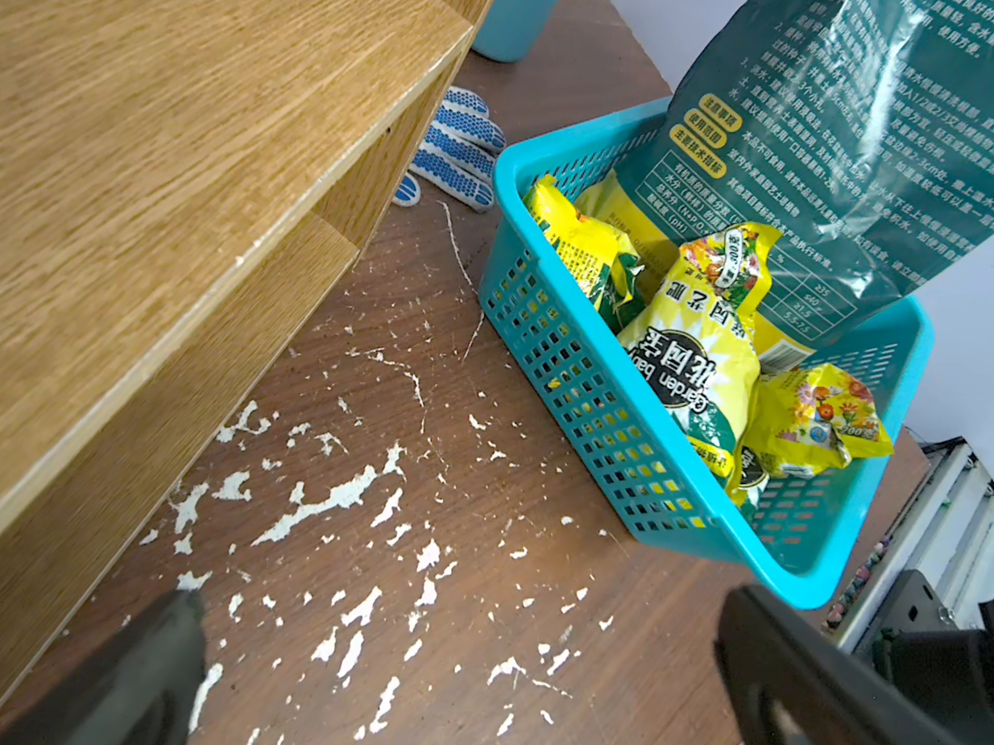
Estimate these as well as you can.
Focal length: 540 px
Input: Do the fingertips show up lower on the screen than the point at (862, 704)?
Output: no
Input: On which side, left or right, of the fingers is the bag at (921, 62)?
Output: right
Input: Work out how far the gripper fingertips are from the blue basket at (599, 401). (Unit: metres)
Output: 0.231
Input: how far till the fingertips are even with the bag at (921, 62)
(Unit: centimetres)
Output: 25.9
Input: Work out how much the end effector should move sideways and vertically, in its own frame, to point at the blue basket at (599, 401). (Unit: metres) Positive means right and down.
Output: (0.085, 0.096)
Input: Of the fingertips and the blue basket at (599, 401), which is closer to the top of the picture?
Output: the blue basket at (599, 401)
